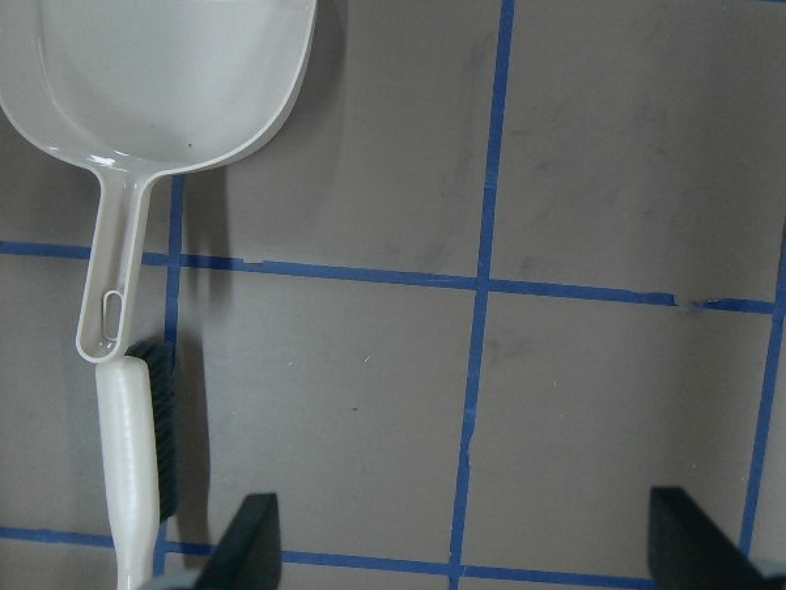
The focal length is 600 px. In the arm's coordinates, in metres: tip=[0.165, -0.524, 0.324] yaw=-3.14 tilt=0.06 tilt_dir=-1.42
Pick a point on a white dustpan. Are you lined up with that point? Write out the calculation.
White dustpan: at (166, 76)
Where the gripper would land: (437, 344)
Error right in the image ≈ -0.207 m
Error up in the image ≈ 0.214 m
Image right, in the arm's axes = (cos(yaw), sin(yaw)) = (cos(-3.14), sin(-3.14)) = (-1.000, -0.002)
Image up, in the arm's axes = (-sin(yaw), cos(yaw)) = (0.002, -1.000)
Move = error right · image right + error up · image up = -0.207 · (-1.000, -0.002) + 0.214 · (0.002, -1.000) = (0.207, -0.214) m
Goal = tip + move = (0.165, -0.524) + (0.207, -0.214) = (0.372, -0.738) m
Length of the move = √(0.207² + (-0.214)²) = 0.298 m
Lined up (within 0.02 m)? 0.298 ≥ 0.02, so no
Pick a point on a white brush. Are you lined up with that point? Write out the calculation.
White brush: at (134, 455)
Where the gripper would land: (437, 344)
Error right in the image ≈ -0.221 m
Error up in the image ≈ -0.070 m
Image right, in the arm's axes = (cos(yaw), sin(yaw)) = (cos(-3.14), sin(-3.14)) = (-1.000, -0.002)
Image up, in the arm's axes = (-sin(yaw), cos(yaw)) = (0.002, -1.000)
Move = error right · image right + error up · image up = -0.221 · (-1.000, -0.002) + (-0.070) · (0.002, -1.000) = (0.221, 0.070) m
Goal = tip + move = (0.165, -0.524) + (0.221, 0.070) = (0.386, -0.454) m
Length of the move = √(0.221² + 0.070²) = 0.232 m
Lined up (within 0.02 m)? 0.232 ≥ 0.02, so no
